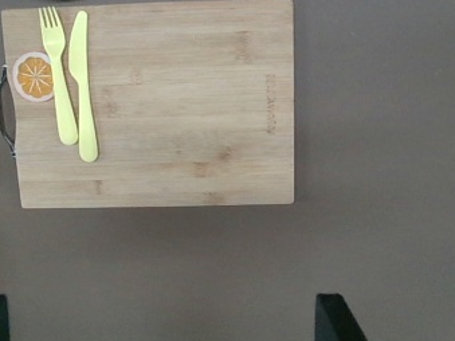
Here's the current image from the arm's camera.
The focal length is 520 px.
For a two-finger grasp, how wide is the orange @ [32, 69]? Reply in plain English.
It's about 4.4 cm across.

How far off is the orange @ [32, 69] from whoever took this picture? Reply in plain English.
Somewhere near 59.3 cm.

